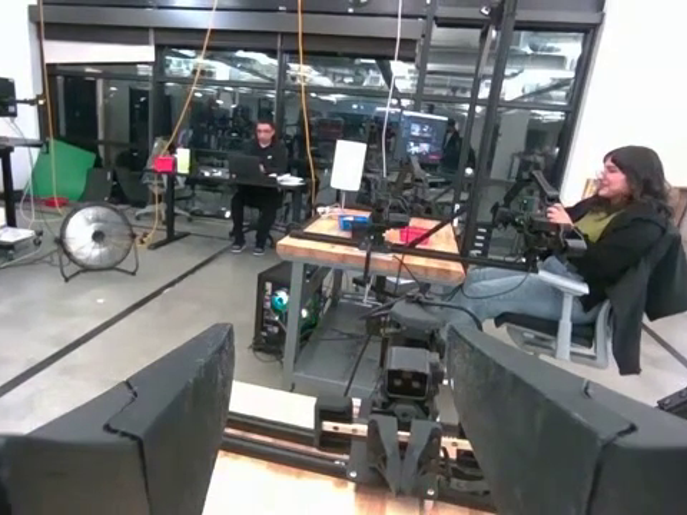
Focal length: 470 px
Report the point-to-point distance between pixel x=397, y=99 and pixel x=205, y=82.
(A) 0.46 m (B) 0.97 m (C) 2.04 m
(C)
Need depth of pixel x=145, y=362 from the camera.
(A) 2.49 m (B) 1.53 m (C) 0.94 m
(A)
Is distance camera to pixel x=78, y=221 smaller than 6 m?
(A) Yes (B) No
(A)
Tell me how far into the scene pixel x=195, y=62 sits, measured from the camera.
(A) 4.82 m (B) 11.63 m (C) 7.49 m (D) 18.06 m
(A)
What is the depth value of pixel x=205, y=82?
(A) 4.85 m (B) 8.66 m (C) 1.52 m (D) 2.71 m
(A)
Range to pixel x=42, y=56?
(A) 9.78 m (B) 19.96 m (C) 2.35 m (D) 4.79 m
(D)
